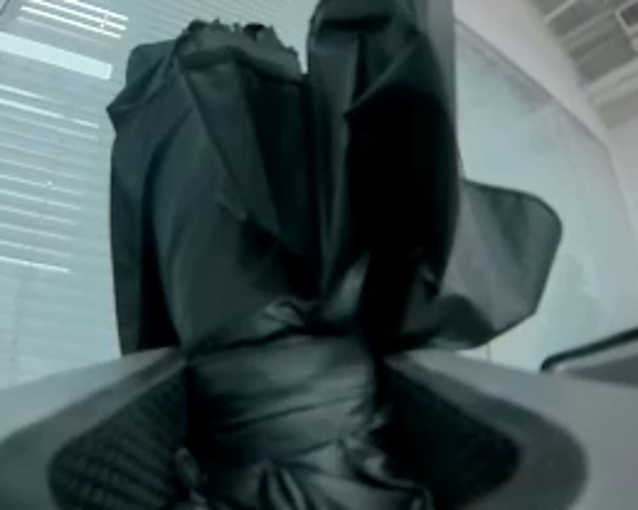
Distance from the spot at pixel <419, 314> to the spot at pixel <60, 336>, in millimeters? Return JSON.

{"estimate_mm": 520}

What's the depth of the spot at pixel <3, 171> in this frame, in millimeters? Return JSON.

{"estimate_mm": 408}

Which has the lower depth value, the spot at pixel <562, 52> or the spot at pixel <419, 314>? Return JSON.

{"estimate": "spot at pixel <419, 314>"}

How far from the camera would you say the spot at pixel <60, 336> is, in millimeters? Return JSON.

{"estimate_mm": 442}

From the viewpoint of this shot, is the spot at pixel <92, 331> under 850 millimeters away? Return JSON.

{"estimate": true}

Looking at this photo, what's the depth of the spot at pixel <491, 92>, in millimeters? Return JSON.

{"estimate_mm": 1426}

